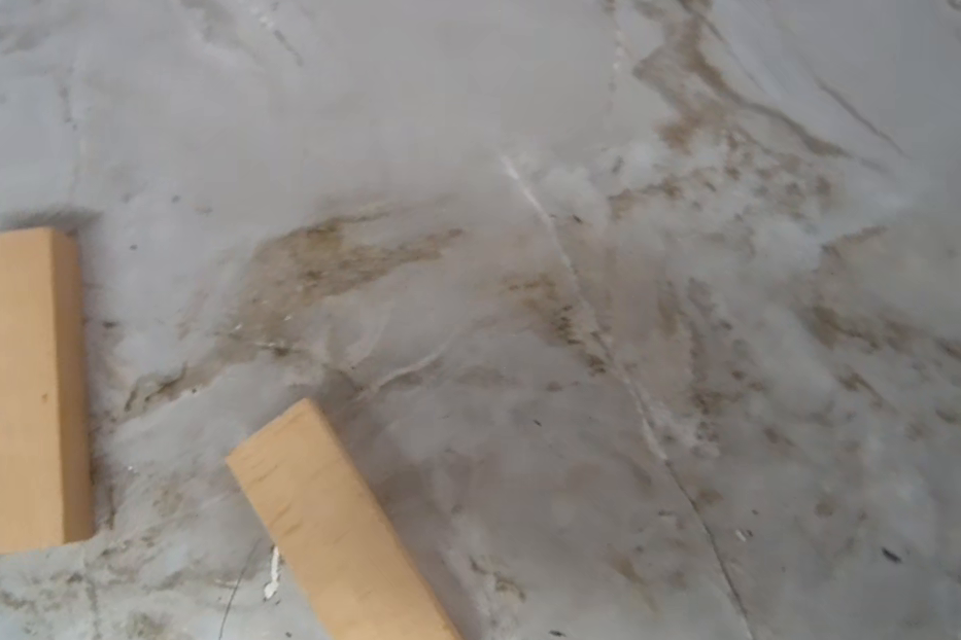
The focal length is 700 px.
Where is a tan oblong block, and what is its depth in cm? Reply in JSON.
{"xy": [350, 565], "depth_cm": 16.6}
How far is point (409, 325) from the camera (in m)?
0.19
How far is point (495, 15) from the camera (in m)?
0.20
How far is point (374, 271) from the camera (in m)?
0.19
